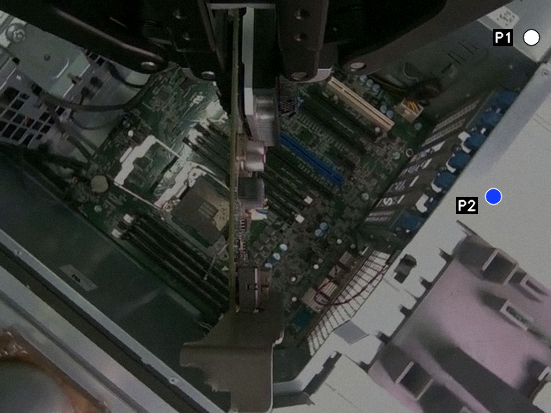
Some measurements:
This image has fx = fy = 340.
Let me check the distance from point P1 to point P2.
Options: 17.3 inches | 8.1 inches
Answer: 8.1 inches
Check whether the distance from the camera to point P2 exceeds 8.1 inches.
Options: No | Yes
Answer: Yes
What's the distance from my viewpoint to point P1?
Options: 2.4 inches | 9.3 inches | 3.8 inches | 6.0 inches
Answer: 9.3 inches
